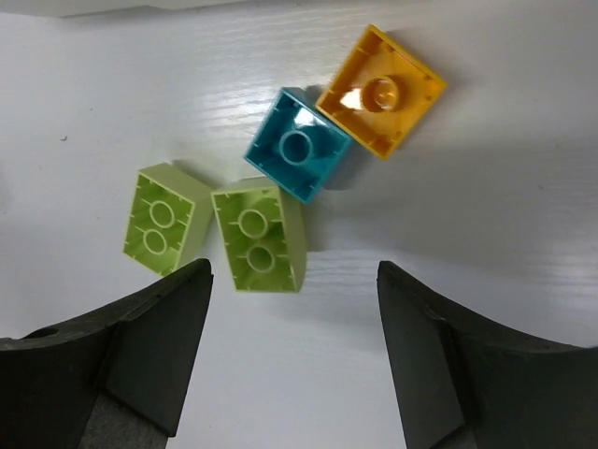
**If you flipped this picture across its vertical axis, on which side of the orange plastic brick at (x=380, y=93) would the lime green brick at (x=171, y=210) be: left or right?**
right

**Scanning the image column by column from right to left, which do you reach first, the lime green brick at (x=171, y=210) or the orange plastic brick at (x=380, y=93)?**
the orange plastic brick

